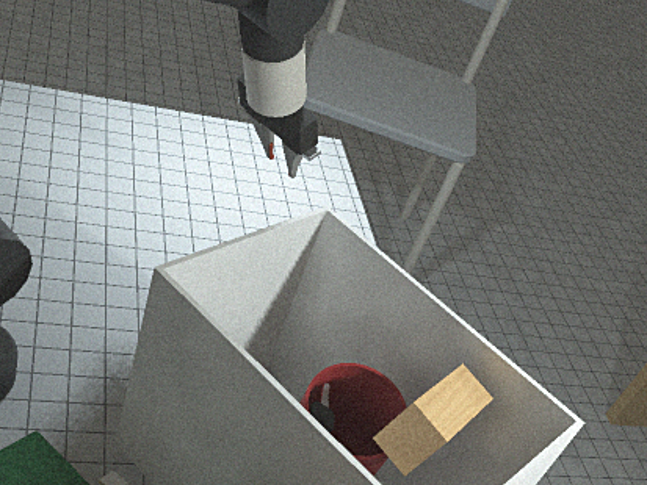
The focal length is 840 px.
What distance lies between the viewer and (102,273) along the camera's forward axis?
95.1cm

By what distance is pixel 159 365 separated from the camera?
68.6 cm

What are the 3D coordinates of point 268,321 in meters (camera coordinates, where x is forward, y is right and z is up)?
(0.840, -0.055, -0.080)

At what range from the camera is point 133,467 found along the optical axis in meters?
0.761

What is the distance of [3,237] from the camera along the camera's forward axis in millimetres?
663

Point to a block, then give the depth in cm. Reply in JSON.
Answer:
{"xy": [433, 420], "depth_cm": 62.1}

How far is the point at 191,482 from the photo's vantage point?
704 mm

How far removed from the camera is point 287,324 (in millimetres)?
866

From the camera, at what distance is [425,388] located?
759mm

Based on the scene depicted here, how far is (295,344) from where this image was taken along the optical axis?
2.843ft

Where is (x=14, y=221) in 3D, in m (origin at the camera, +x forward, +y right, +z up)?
(0.974, -0.354, 0.023)
